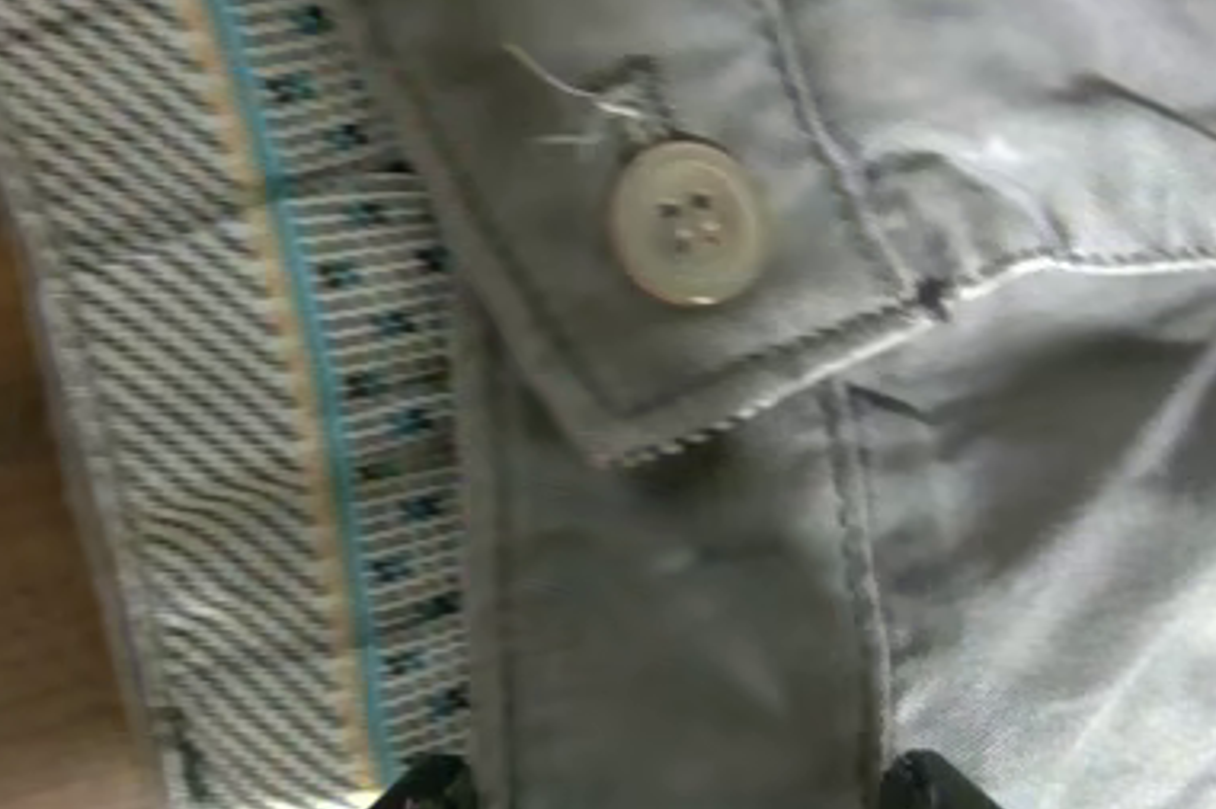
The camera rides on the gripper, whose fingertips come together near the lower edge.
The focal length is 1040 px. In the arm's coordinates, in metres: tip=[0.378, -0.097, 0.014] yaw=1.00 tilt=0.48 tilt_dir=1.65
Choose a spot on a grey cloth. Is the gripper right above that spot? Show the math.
Grey cloth: pixel (1156, 497)
Where the gripper would land: (636, 756)
Gap right in the picture: about 0.062 m
Gap up in the picture: about 0.023 m
Picture right, in the arm's axes = (cos(yaw), sin(yaw)) = (cos(1.00), sin(1.00)) = (0.540, 0.841)
Picture up, in the arm's axes = (-sin(yaw), cos(yaw)) = (-0.841, 0.540)
Move = gap right * picture right + gap up * picture up = 0.062 * (0.540, 0.841) + 0.023 * (-0.841, 0.540) = (0.014, 0.065) m
Target = tip + move = (0.378, -0.097) + (0.014, 0.065) = (0.392, -0.032) m
Length of the move = sqrt(0.014^2 + 0.065^2) = 0.066 m
Lined up (within 0.02 m)? 0.066 >= 0.02, so no
